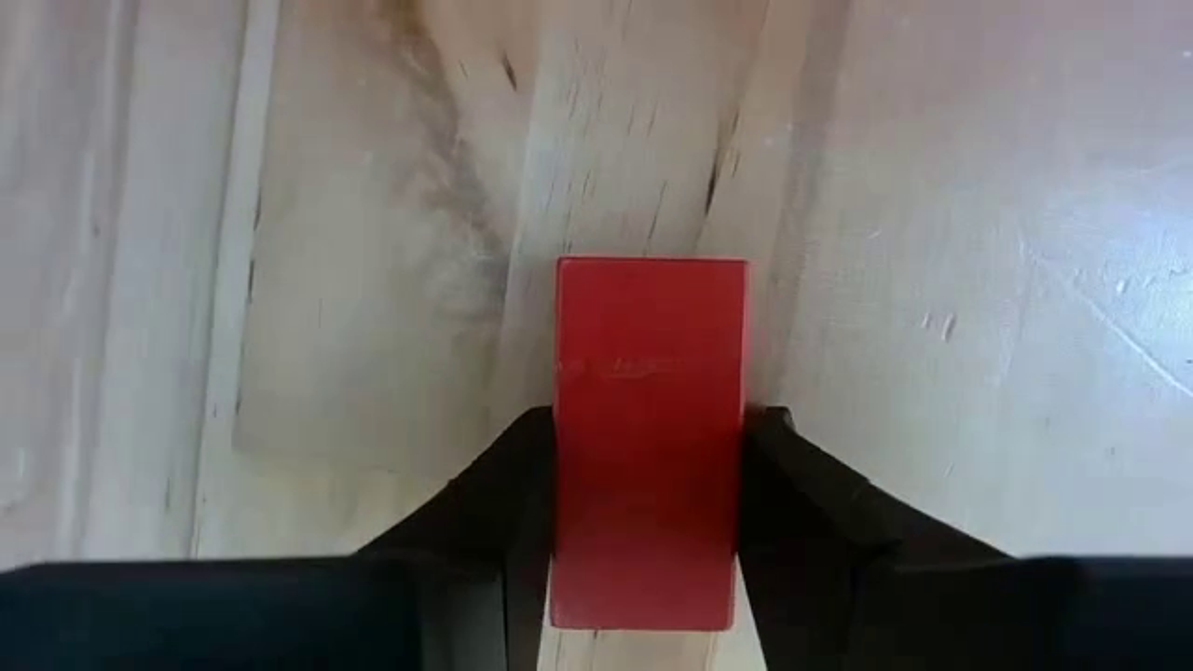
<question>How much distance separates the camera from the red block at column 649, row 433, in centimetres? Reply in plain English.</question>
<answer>The red block at column 649, row 433 lies at roughly 9.0 centimetres from the camera.</answer>
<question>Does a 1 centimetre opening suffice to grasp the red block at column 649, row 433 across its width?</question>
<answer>No.</answer>
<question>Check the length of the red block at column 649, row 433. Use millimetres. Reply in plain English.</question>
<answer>The real-world length of the red block at column 649, row 433 comes to approximately 56 millimetres.</answer>
